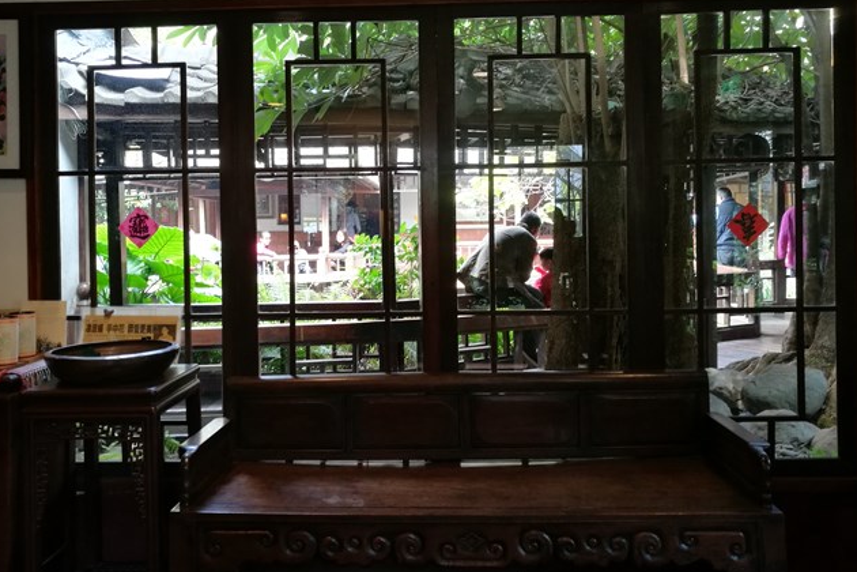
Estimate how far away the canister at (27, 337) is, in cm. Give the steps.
Edge pixels: (26, 310), (29, 358)
Real size ≈ 16.6 cm
Apparent size = √((29 − 26)² + (358 − 310)²) = 48 px
Focal length ≈ 760 px
Depth = focal length × real size ÷ apparent size = 760 × 16.6 ÷ 48 = 262.8 cm
